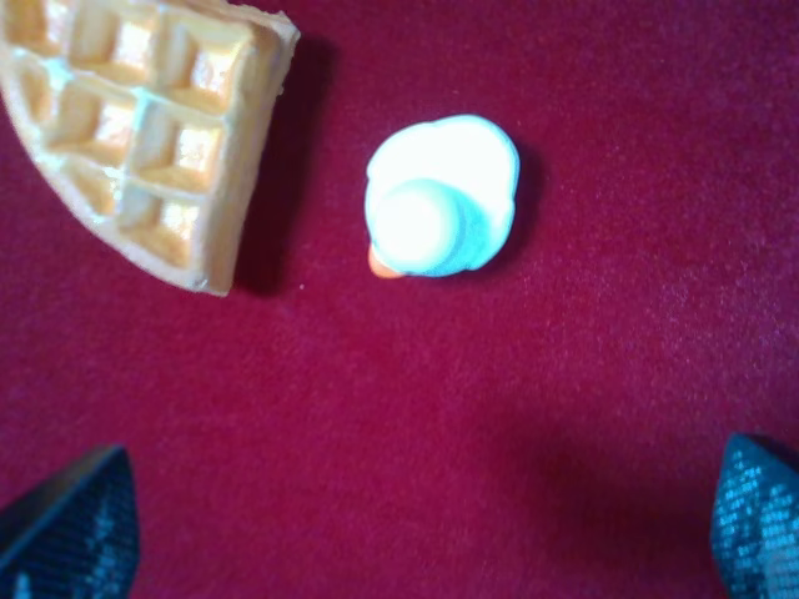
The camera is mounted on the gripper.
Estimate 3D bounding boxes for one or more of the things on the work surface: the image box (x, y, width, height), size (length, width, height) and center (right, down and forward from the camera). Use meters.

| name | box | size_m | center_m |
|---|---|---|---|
| white rubber duck | [366, 115, 153, 163] | [0.044, 0.044, 0.042] | [0.012, -0.030, 0.221] |

